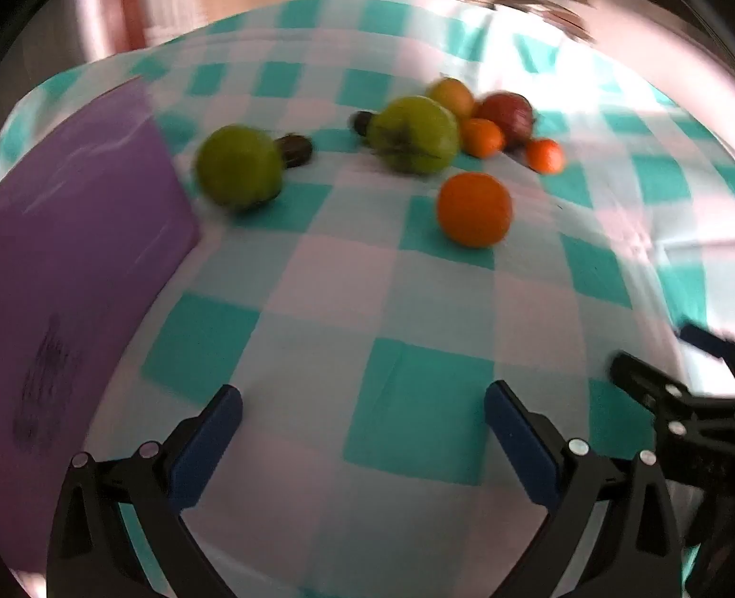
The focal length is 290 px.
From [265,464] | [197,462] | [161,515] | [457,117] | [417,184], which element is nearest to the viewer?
[161,515]

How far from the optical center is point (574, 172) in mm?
206

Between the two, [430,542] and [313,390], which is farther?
[313,390]

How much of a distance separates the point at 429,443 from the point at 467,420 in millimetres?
17

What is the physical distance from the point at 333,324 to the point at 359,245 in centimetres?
4.9

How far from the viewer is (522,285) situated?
13.8 cm

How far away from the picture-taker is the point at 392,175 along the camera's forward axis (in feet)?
0.653

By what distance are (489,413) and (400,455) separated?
0.117 ft

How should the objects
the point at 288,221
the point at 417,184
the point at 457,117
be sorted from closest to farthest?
the point at 288,221
the point at 417,184
the point at 457,117

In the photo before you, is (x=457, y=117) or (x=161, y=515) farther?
(x=457, y=117)

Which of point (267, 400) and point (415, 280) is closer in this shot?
point (267, 400)

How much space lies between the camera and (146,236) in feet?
0.414

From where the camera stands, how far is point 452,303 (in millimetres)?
130

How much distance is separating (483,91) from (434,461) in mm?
377

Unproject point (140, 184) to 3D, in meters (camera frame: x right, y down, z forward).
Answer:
(-0.121, -0.063, 0.113)

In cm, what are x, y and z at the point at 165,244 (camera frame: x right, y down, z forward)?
(-11.8, -3.3, 14.0)

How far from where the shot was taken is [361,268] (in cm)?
14.2

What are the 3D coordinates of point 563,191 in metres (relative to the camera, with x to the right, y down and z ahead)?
(0.174, -0.097, 0.205)

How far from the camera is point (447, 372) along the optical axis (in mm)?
110

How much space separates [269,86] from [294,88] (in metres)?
0.032

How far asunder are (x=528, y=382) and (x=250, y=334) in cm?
12.1

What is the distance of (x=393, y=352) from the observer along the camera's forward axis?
115mm

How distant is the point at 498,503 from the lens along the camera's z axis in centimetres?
7.8
